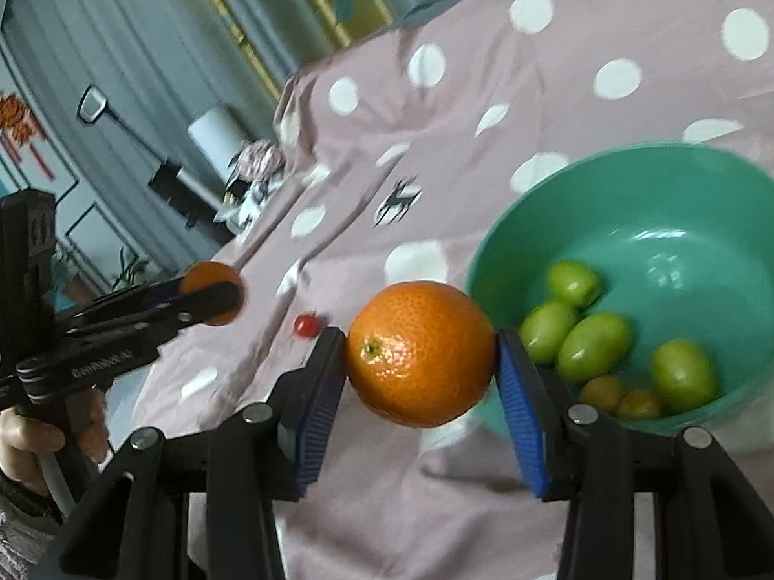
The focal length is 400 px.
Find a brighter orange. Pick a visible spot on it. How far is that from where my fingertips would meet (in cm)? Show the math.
Where the fingertips would meet: pixel (427, 347), depth ≈ 12.9 cm
Brighter orange: pixel (419, 345), depth ≈ 10.1 cm
Forward = object depth − fingertip depth = 10.1 − 12.9 = -2.8 cm
Right of the fingertips ≈ -0.2 cm
Down from the fingertips ≈ -0.8 cm
Straight-line distance = √(forward² + right² + down²) = √((-2.8)² + (-0.2)² + (-0.8)²) = 2.9 cm
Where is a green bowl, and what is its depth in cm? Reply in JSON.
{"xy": [699, 248], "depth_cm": 23.4}
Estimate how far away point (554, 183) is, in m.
0.274
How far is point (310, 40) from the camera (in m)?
1.095
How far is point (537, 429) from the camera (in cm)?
7.2
